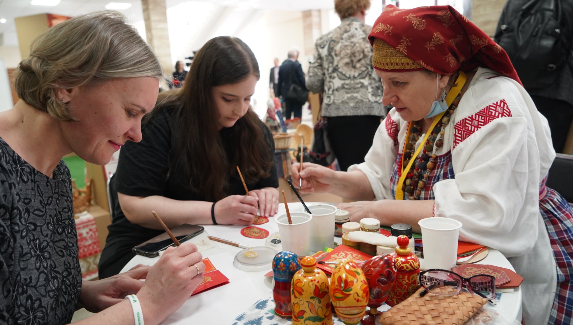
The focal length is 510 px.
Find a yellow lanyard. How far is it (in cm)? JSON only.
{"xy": [434, 124], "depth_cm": 112.8}
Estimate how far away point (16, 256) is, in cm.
76.5
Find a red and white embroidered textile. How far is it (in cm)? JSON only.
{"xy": [87, 245], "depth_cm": 196.6}
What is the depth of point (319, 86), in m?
2.27
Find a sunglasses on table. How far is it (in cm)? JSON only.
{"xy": [456, 284], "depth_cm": 75.9}
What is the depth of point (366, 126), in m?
2.19
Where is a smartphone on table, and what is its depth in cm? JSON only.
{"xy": [166, 240], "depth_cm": 108.5}
